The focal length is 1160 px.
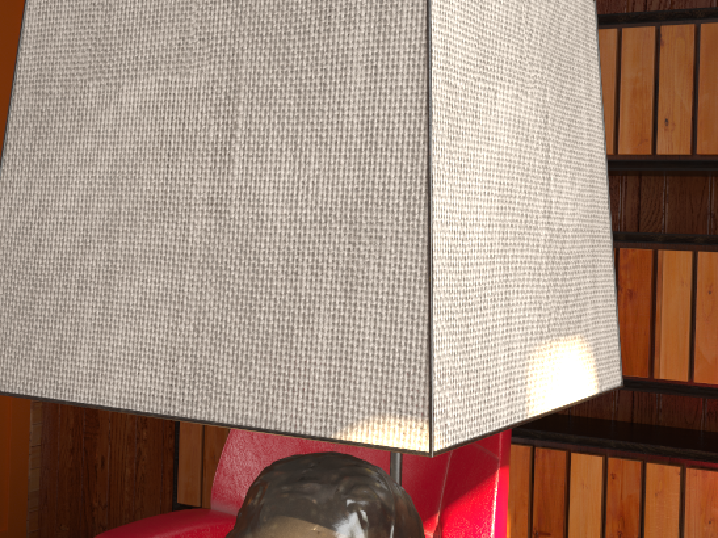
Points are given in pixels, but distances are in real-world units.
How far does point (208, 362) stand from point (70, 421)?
3.71m

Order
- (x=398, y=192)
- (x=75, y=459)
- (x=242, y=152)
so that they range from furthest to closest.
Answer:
1. (x=75, y=459)
2. (x=242, y=152)
3. (x=398, y=192)

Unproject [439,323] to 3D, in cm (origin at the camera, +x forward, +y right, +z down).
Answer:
(57, 4, 3)

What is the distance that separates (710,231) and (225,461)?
1499 millimetres

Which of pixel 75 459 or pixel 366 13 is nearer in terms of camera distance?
pixel 366 13

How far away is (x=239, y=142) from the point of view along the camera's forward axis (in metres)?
0.62

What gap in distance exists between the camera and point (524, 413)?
2.19 ft

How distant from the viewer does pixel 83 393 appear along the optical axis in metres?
0.67

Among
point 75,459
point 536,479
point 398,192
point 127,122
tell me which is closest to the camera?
point 398,192

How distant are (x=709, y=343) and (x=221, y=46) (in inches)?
92.2

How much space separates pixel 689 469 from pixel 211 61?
2.41m

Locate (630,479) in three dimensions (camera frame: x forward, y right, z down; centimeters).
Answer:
(287, 66, 51)

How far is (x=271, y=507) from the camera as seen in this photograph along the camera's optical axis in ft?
2.47

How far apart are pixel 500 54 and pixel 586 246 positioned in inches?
6.9

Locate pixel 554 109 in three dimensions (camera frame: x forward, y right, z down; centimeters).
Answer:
(73, 12, -10)

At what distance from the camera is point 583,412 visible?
326 cm

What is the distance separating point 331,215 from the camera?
59 cm

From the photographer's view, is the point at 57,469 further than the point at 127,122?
Yes

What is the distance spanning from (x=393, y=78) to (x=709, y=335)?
2.35 m

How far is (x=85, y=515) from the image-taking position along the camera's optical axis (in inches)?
163

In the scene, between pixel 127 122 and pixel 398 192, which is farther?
pixel 127 122

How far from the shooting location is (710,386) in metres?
2.80

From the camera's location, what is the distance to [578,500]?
294 centimetres
